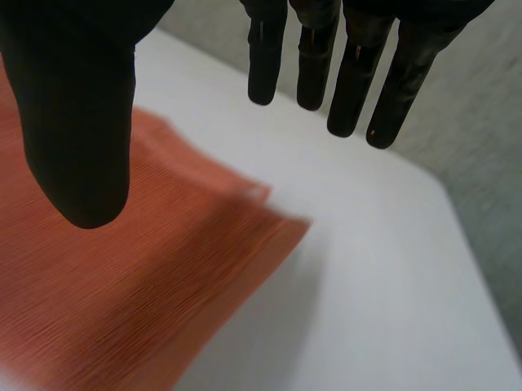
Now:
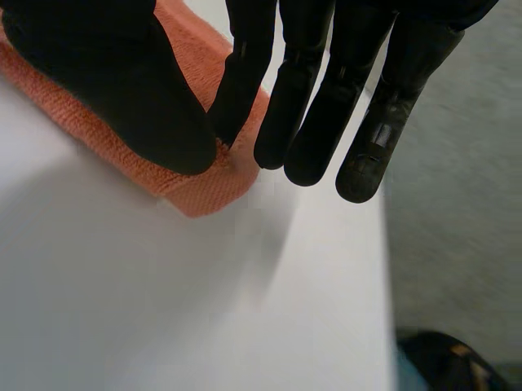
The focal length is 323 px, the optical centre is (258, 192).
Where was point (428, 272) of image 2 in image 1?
out of view
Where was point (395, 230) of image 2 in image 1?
[504, 304]
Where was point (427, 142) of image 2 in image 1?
[515, 208]
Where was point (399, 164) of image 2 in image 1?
[488, 235]
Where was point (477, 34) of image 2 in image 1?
out of view
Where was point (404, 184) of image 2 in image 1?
[501, 254]
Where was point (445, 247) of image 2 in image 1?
out of view
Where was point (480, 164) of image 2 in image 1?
out of view
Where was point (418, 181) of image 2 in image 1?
[516, 249]
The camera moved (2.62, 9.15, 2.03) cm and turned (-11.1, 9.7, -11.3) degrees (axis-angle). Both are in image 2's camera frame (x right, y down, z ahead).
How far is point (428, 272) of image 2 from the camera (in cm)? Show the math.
In image 1: out of view, so can't triangulate
Depth ≈ 80.9 cm
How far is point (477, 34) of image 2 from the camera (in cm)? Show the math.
In image 1: out of view, so can't triangulate
Depth ≈ 52.2 cm
